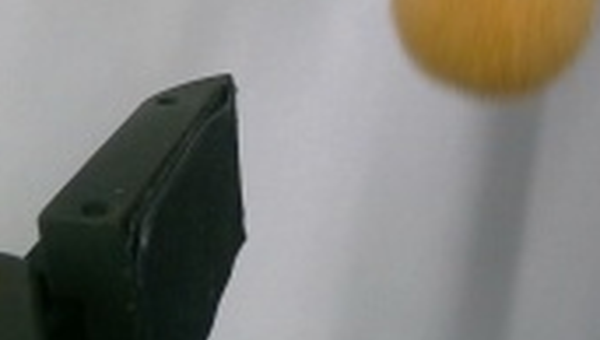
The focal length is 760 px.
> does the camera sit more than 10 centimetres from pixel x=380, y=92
Yes.
